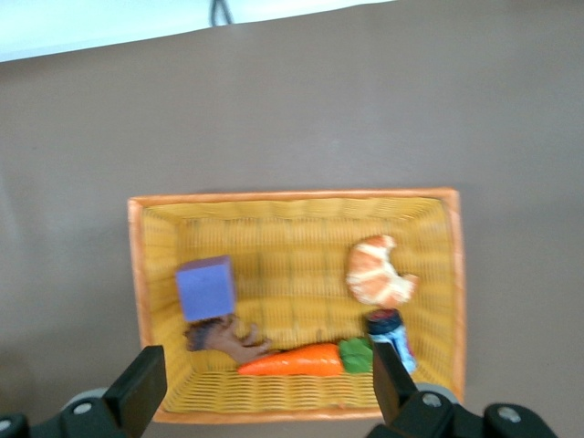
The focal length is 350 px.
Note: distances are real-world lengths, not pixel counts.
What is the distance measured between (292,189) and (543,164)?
1.173ft

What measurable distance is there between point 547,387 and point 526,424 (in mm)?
567

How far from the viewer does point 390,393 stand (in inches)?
4.80

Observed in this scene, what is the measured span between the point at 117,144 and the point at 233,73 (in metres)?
0.185

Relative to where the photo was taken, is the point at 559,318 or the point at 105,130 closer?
the point at 105,130

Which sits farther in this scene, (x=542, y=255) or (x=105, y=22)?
(x=542, y=255)

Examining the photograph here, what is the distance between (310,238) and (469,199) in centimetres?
23.1

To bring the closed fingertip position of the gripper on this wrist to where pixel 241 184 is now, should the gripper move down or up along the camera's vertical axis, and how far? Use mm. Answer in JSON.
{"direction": "up", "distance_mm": 108}

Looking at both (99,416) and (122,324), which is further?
(122,324)

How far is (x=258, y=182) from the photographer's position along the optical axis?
0.485m

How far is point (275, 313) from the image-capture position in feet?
1.639

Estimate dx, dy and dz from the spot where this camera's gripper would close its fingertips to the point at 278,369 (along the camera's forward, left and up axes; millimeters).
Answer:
(317, 10, -144)

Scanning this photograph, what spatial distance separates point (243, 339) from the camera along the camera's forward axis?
0.490 m

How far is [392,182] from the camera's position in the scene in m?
0.491

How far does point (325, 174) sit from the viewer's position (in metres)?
0.487

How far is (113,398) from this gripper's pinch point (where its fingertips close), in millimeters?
70

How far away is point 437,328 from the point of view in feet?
1.567

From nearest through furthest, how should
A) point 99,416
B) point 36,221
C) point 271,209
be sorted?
point 99,416 → point 271,209 → point 36,221

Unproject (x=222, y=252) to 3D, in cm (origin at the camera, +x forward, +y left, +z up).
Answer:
(48.8, 9.9, -4.4)

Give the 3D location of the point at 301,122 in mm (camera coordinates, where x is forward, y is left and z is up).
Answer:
(482, -10, 133)

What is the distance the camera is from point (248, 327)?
0.499 meters

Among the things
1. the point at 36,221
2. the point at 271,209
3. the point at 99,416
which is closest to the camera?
the point at 99,416

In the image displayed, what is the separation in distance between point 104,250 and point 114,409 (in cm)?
42.8

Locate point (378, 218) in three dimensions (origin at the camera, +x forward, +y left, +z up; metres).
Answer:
(0.490, -0.117, 0.002)

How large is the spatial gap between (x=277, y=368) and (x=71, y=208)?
1.172 feet

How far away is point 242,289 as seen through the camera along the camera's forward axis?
0.495m

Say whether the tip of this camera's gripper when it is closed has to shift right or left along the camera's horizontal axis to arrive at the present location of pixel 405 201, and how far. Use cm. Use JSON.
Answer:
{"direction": "right", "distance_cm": 15.1}
